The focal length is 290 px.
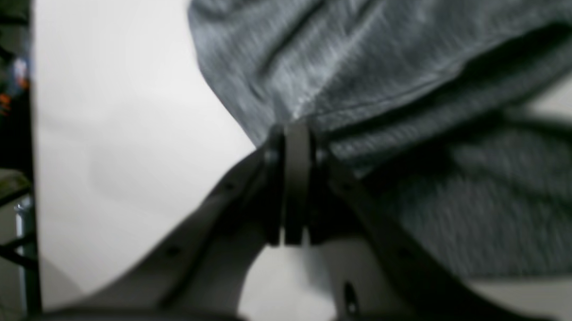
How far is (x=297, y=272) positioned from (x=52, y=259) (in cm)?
26.9

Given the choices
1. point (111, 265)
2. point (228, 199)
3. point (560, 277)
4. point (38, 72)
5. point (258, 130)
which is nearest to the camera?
point (228, 199)

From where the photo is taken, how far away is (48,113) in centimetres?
34.8

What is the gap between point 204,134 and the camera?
0.792 feet

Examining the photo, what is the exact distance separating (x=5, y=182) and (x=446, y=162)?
610 millimetres

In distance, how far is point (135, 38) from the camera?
1.001 ft

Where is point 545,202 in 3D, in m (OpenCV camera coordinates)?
(0.117, 0.019, 0.127)

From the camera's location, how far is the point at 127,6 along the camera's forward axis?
322mm

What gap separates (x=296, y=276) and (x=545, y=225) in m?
0.131

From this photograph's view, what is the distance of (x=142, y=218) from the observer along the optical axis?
25.6 cm

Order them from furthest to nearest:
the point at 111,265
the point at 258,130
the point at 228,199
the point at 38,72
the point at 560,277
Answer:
1. the point at 38,72
2. the point at 111,265
3. the point at 258,130
4. the point at 560,277
5. the point at 228,199

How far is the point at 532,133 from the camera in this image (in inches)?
5.31

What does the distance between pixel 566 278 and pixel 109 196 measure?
0.334m

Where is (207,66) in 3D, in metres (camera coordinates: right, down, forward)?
(-0.059, -0.071, 0.218)

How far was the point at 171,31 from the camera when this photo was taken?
281 mm

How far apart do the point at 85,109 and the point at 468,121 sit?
0.365m

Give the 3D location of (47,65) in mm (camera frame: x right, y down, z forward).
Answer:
(-306, -122, 370)

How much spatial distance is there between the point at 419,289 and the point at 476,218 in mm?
105

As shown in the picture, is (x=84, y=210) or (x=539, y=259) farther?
(x=84, y=210)

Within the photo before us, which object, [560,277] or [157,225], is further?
[157,225]

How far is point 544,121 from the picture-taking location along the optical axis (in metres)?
0.134

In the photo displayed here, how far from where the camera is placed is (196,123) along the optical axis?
24.7 cm

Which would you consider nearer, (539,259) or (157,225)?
(539,259)
